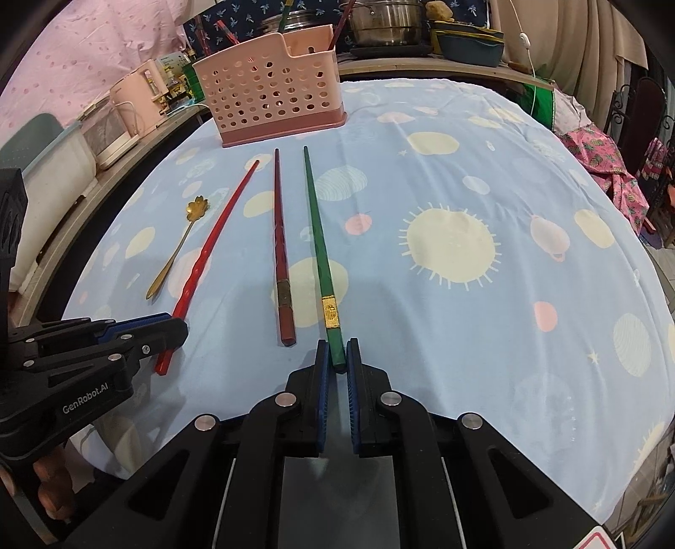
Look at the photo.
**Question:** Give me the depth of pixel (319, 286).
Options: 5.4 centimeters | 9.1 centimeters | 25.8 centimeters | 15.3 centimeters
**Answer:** 15.3 centimeters

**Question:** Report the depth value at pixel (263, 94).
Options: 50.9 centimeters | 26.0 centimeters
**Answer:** 26.0 centimeters

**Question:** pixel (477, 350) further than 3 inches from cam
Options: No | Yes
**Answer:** Yes

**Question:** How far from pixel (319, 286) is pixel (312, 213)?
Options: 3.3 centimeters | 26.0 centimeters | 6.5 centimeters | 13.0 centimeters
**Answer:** 6.5 centimeters

